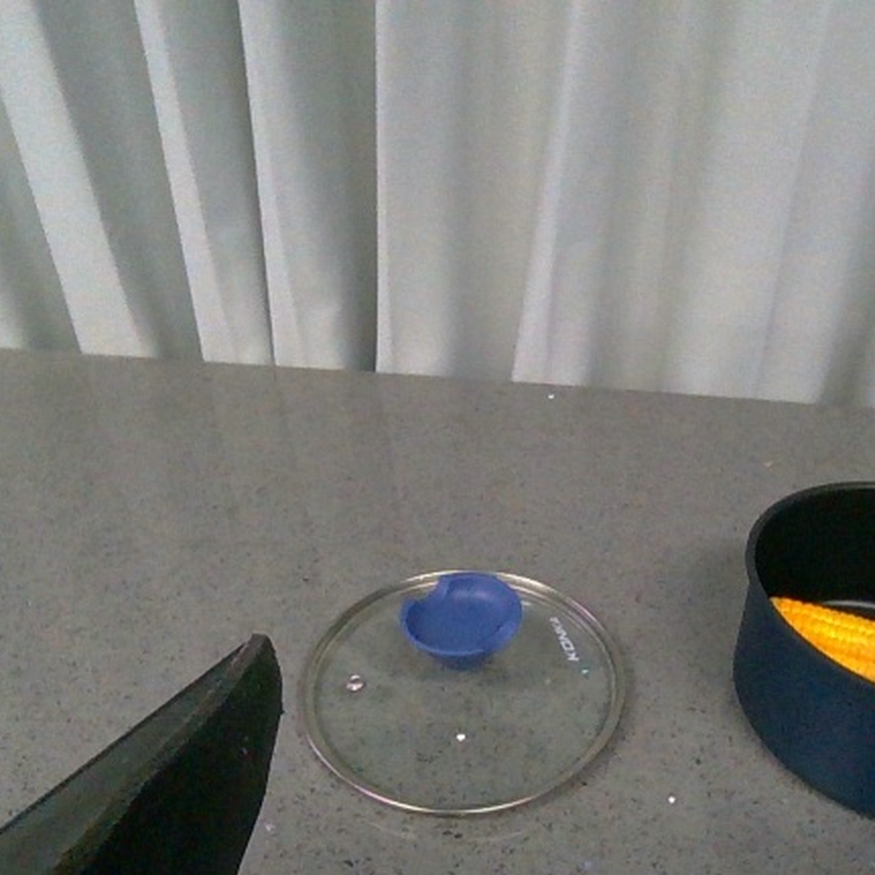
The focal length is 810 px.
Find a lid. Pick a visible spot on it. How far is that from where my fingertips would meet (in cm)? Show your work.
Where the fingertips would meet: at (593, 670), depth ≈ 10.2 cm
Lid: at (463, 691), depth ≈ 42.3 cm
Forward = object depth − fingertip depth = 42.3 − 10.2 = 32.1 cm
Right of the fingertips ≈ -3.9 cm
Down from the fingertips ≈ 7.9 cm
Total distance = √(forward² + right² + down²) = √(32.1² + (-3.9)² + 7.9²) = 33.3 cm
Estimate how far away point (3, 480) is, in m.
0.60
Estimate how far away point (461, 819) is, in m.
0.36
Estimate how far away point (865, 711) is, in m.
0.33
